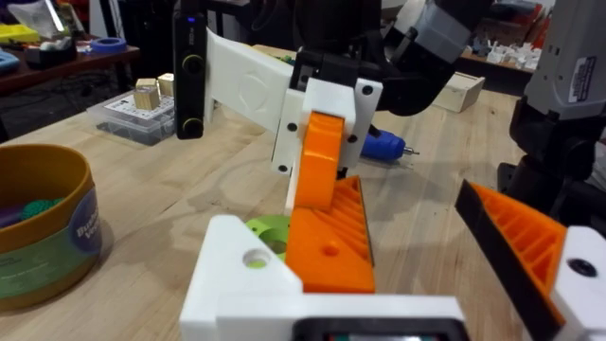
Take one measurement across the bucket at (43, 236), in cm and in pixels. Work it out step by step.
Real size ≈ 14.4 cm
Opposite edges: (51, 145), (51, 298)
Size in pixels = 298 − 145 = 153 px
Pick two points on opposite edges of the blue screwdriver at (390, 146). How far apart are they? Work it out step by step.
Real size ≈ 4.1 cm
Opposite edges: (387, 160), (394, 135)
Size in pixels = √((394 − 387)² + (160 − 135)²) = 26 px
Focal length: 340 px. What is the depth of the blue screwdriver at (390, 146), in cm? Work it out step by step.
Depth = focal length × real size / size in pixels = 340 × 4.1 / 26 = 53.6 cm
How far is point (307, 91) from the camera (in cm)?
16.5
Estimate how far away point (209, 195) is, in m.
0.446
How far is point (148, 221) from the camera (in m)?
0.402
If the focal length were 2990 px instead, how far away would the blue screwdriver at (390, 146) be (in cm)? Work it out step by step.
Depth = focal length × real size / size in pixels = 2990 × 4.1 / 26 = 471.5 cm
